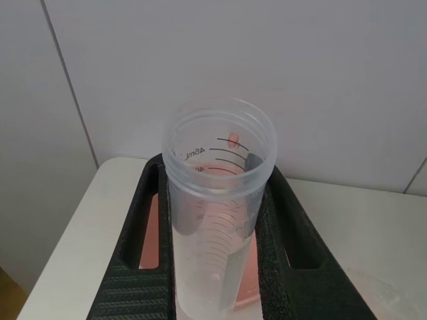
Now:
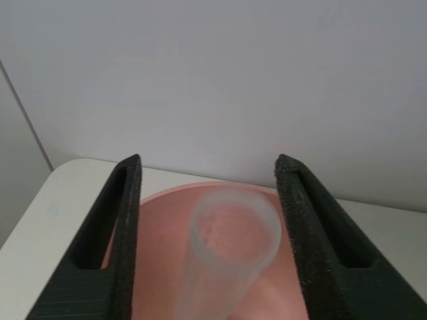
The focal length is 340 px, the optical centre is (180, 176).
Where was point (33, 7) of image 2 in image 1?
[102, 68]
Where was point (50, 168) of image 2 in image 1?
[96, 165]
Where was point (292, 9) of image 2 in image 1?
[246, 72]
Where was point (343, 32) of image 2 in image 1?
[274, 83]
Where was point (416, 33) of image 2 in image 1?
[311, 85]
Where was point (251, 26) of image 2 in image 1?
[225, 80]
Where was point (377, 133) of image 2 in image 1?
[303, 137]
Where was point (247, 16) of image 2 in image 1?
[222, 75]
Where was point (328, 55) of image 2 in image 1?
[268, 95]
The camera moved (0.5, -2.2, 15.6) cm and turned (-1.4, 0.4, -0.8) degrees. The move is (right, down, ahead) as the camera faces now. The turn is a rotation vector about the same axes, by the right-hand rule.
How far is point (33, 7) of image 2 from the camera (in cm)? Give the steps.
In image 1: (102, 68)
Lens distortion: small
Corrected for the turn = (102, 68) rotated by (1.4, -0.4, 0.8) degrees = (100, 57)
Disparity in x = 100 - 33 = 67 px
Pixels from centre = 100 - 180 = -80 px
Depth = (focal length * move right - pixels from centre * move ahead) / disparity = (340 * 0.5 - (-80) * 15.6) / 67 = (170 - (-1248)) / 67 = 1418 / 67 = 21.2 cm
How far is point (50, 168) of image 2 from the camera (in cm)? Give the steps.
In image 1: (96, 165)
Lens distortion: small
Corrected for the turn = (96, 165) rotated by (1.4, -0.4, 0.8) degrees = (94, 155)
Disparity in x = 94 - 50 = 44 px
Pixels from centre = 94 - 180 = -86 px
Depth = (focal length * move right - pixels from centre * move ahead) / disparity = (340 * 0.5 - (-86) * 15.6) / 44 = (170 - (-1341.6)) / 44 = 1511.6 / 44 = 34.4 cm
